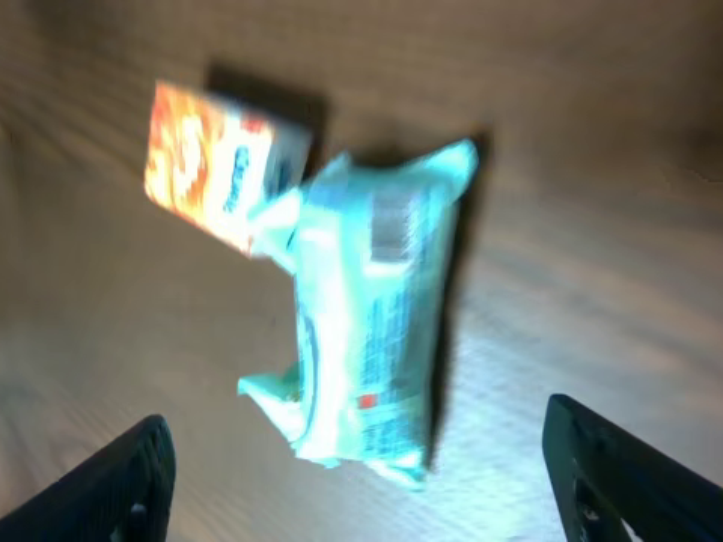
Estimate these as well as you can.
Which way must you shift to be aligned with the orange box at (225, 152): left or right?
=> left
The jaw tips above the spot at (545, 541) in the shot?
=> yes
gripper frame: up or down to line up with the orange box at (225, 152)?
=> up
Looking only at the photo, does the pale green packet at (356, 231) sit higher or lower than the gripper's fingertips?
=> higher
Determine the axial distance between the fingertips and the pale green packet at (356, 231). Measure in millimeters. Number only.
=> 73
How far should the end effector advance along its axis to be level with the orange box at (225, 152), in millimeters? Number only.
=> 113
